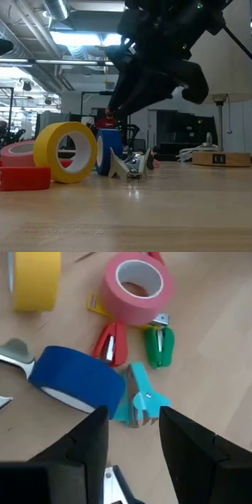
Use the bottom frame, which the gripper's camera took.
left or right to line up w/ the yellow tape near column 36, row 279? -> left
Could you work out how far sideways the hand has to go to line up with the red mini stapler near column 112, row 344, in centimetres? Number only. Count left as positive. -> 1.3
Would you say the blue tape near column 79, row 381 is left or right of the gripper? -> left
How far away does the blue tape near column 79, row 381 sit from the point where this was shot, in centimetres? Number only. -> 13.2
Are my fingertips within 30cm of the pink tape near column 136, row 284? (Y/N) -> Y.
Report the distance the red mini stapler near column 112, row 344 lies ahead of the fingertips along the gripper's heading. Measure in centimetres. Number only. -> 9.7
